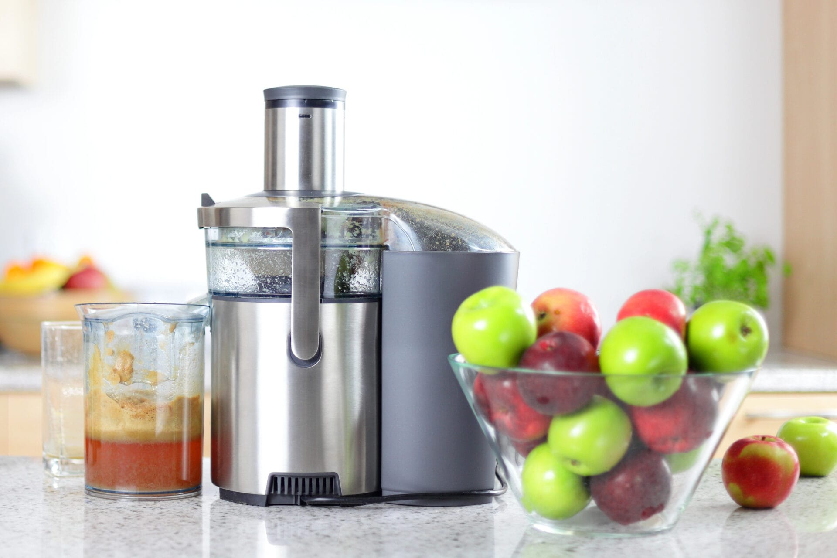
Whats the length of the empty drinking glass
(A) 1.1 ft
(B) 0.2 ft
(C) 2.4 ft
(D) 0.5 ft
D
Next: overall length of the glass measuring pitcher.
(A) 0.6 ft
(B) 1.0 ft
A
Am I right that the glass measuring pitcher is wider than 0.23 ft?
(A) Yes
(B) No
A
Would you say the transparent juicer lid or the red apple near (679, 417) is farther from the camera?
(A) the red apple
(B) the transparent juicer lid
B
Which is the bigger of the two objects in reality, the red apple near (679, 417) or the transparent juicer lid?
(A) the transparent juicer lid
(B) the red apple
A
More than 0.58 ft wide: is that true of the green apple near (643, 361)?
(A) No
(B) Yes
A
